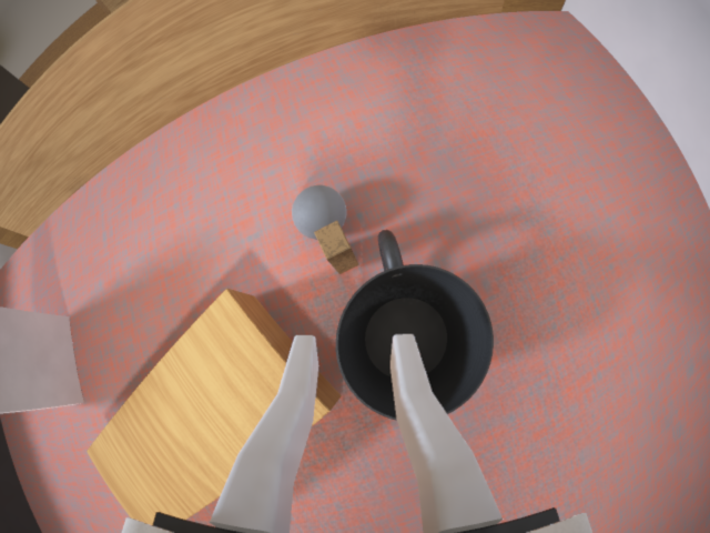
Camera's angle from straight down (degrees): 13
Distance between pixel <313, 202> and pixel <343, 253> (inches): 1.8
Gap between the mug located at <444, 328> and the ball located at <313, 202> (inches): 1.5
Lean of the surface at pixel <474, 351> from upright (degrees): 4
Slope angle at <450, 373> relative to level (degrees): 85
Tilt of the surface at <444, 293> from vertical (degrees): 5
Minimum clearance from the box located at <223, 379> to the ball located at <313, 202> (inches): 2.6
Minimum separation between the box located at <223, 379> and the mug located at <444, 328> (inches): 1.2
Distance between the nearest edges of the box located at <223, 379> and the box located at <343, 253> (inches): 2.6
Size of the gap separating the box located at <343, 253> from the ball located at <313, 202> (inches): 0.2
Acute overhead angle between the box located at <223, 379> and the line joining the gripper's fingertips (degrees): 43
